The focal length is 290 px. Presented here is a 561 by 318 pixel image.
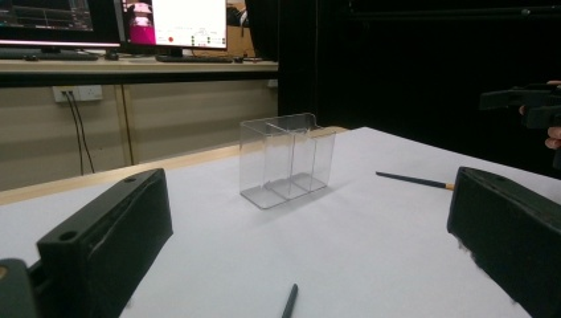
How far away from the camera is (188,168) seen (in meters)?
0.470

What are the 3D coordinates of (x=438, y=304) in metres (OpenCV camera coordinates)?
(0.134, 0.124, 0.243)

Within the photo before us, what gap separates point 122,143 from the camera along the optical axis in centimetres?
141.4

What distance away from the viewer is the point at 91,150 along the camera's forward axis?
1320 millimetres

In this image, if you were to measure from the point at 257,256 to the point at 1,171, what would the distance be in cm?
136.3

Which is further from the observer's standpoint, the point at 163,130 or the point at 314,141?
the point at 163,130

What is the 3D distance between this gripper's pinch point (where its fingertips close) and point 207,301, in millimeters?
174

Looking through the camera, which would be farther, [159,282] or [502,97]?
[502,97]

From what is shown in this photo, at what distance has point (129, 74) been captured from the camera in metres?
1.096

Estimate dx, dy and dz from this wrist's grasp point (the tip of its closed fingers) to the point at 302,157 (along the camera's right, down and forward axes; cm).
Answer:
(1.8, -1.0, 26.5)

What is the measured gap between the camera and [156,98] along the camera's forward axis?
1.475 m

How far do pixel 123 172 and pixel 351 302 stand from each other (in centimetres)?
41.8

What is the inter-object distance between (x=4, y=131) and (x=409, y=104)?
1.561m

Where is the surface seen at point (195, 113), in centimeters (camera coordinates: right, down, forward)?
(-48.9, -26.1, 163.6)

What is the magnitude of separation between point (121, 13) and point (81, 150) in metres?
0.819

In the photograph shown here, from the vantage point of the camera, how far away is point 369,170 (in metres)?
0.508

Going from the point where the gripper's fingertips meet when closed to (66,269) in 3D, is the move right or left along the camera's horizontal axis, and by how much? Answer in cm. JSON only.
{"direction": "left", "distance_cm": 4.9}

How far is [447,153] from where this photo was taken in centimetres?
62.5

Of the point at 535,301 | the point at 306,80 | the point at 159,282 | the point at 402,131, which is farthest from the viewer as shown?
the point at 306,80

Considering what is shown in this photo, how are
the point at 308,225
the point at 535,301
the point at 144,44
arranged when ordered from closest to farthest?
the point at 535,301
the point at 308,225
the point at 144,44

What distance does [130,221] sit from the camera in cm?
6.7

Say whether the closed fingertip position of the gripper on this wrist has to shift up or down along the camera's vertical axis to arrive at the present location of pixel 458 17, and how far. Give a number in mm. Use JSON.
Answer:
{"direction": "up", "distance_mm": 472}

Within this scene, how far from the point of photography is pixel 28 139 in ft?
3.751

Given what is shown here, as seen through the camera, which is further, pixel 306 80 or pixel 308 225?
pixel 306 80

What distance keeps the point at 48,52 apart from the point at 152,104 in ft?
1.940

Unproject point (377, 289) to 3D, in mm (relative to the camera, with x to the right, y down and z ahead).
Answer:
(86, 116, 254)

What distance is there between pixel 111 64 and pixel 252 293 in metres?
1.202
